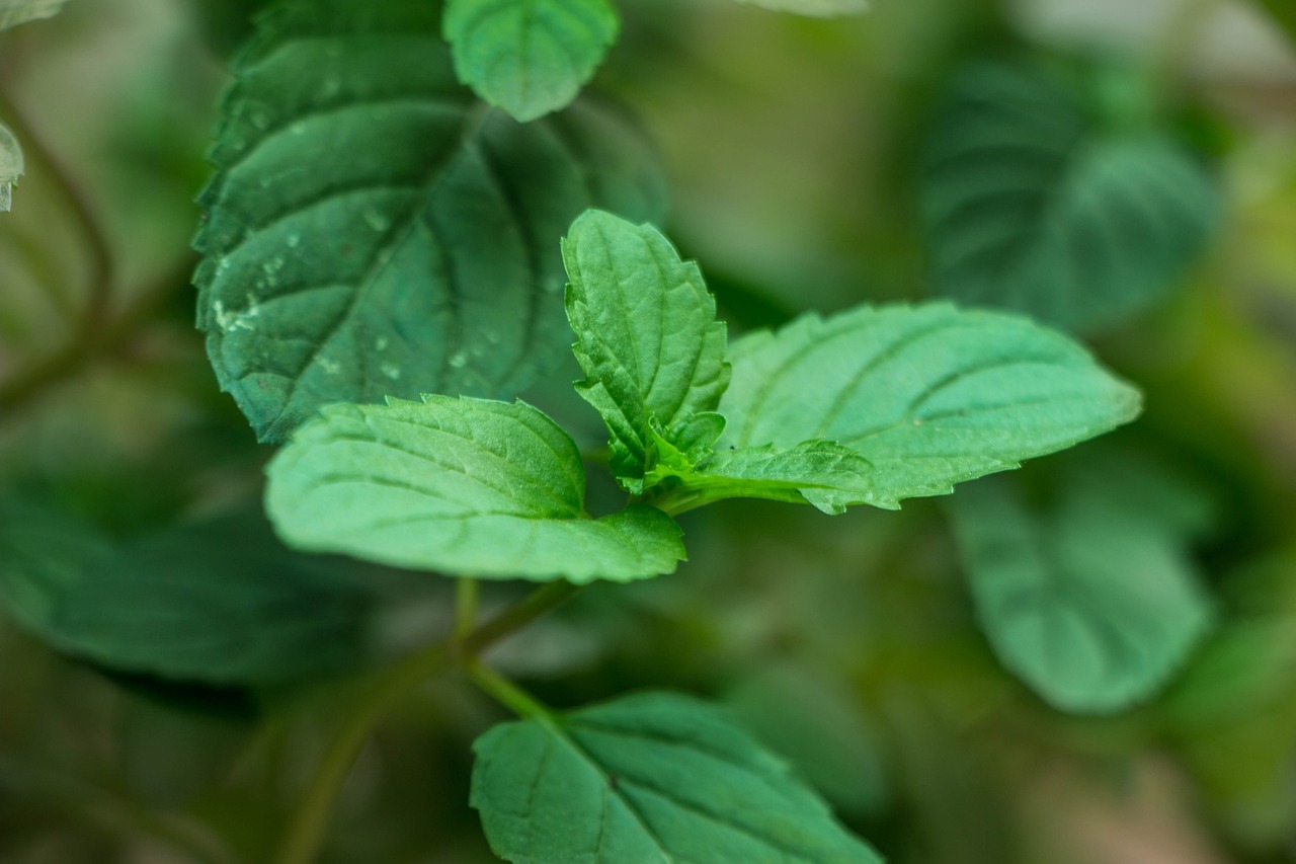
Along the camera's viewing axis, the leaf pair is 13 cm out.
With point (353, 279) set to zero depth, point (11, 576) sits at 3 cm.
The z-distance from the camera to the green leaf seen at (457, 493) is 11 cm.
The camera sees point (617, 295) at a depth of 12 cm.
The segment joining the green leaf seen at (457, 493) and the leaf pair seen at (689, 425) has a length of 2 cm.
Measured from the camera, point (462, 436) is 12 cm away.
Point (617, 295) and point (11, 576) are 7 cm apart.
